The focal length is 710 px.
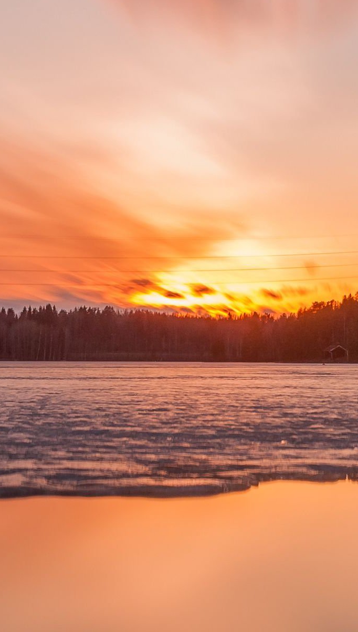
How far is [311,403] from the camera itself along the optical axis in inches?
961

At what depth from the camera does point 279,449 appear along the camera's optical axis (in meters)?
13.0

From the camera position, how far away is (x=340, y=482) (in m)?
9.67

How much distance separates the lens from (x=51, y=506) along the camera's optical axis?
8330mm

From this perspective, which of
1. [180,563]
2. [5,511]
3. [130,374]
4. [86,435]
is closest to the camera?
[180,563]

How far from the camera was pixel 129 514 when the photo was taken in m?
8.02

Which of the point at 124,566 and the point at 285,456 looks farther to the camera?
the point at 285,456

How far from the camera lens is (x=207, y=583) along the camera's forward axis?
224 inches

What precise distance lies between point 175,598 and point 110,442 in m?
8.79

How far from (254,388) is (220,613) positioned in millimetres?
32357

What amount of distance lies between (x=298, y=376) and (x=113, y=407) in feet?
115

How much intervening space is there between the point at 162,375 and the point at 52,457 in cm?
4639

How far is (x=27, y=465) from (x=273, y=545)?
5.61 metres

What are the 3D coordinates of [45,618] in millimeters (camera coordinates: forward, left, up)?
(4923, 897, -2071)

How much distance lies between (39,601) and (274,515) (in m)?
3.38

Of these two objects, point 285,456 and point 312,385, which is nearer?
point 285,456

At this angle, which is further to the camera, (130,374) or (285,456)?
(130,374)

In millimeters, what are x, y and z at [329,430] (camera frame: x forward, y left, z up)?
(15865, -3432, -2644)

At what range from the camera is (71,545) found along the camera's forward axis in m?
6.72

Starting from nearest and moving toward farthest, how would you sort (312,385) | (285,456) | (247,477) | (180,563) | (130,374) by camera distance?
(180,563) → (247,477) → (285,456) → (312,385) → (130,374)

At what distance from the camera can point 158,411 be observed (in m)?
21.4

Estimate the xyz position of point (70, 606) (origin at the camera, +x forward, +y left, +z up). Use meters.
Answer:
(5.17, 0.76, -2.09)

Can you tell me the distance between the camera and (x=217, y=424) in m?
17.5
